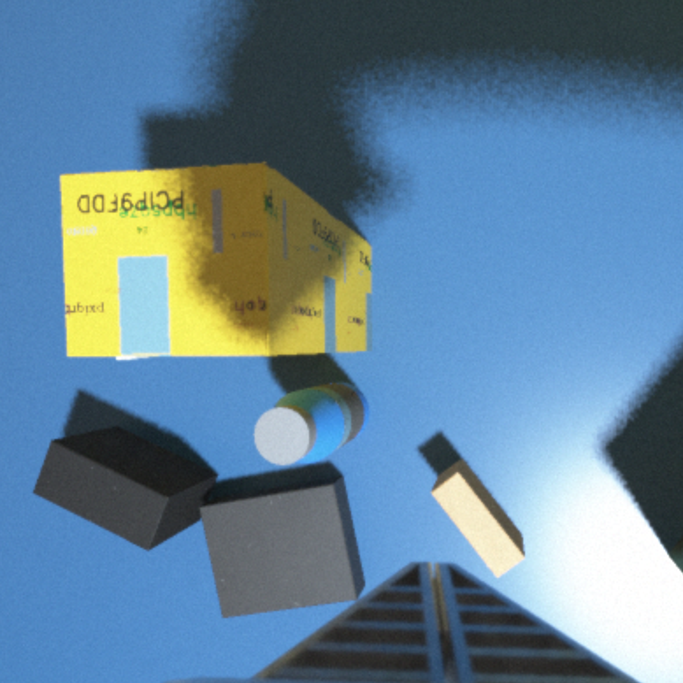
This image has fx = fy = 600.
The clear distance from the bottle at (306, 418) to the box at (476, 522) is 0.06 m.
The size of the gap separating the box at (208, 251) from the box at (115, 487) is 0.09 m.
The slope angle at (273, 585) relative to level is 0 degrees.
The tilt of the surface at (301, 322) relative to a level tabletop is 90 degrees.
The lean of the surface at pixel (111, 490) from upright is 90 degrees.
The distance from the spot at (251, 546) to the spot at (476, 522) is 0.16 m.
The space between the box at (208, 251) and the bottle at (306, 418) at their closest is 0.02 m.
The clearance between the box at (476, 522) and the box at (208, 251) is 0.10 m.
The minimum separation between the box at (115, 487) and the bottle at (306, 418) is 0.08 m.
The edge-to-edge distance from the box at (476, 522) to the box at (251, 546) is 0.07 m.
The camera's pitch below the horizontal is 75 degrees.
